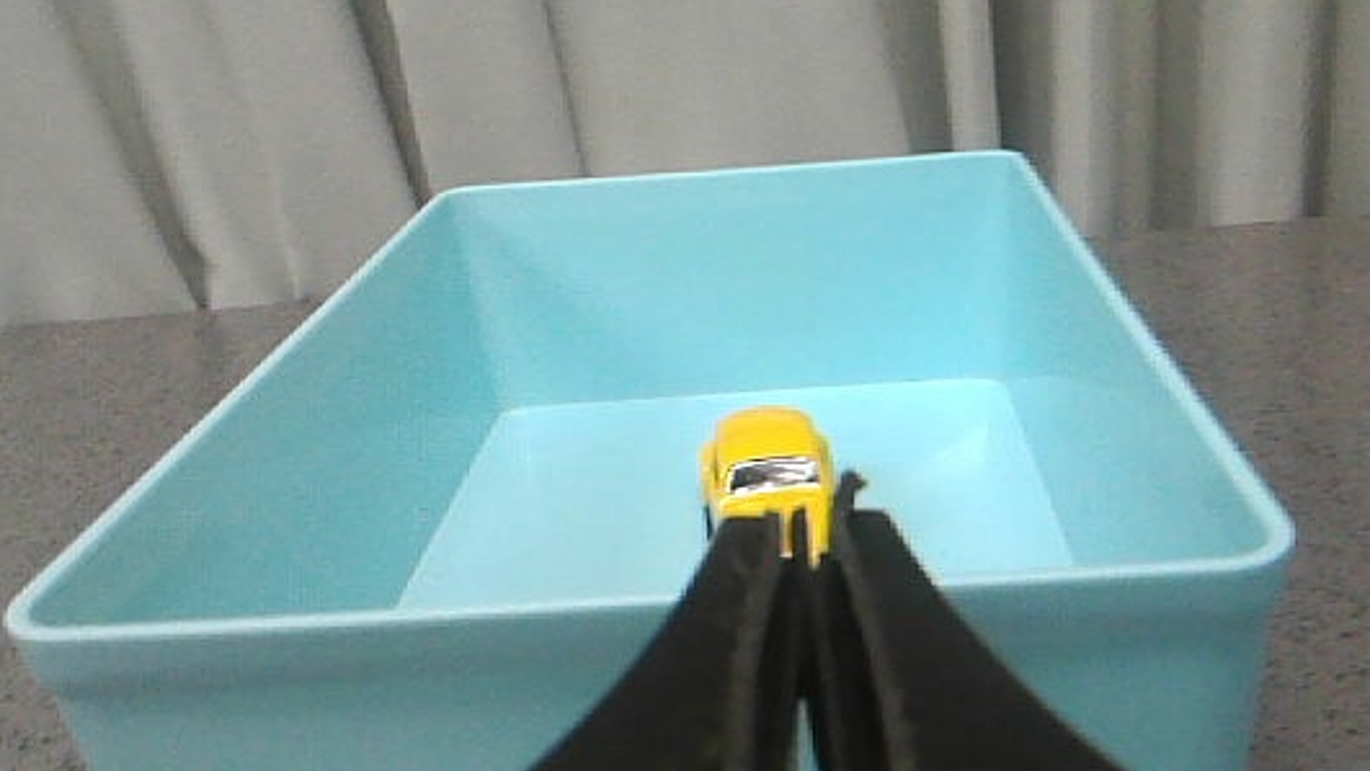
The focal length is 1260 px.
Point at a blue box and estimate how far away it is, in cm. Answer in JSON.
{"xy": [419, 540], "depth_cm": 43.5}
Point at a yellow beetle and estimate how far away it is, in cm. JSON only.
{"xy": [767, 462], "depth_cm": 40.7}
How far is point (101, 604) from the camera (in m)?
0.260
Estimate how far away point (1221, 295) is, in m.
0.628
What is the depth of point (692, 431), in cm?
52.1
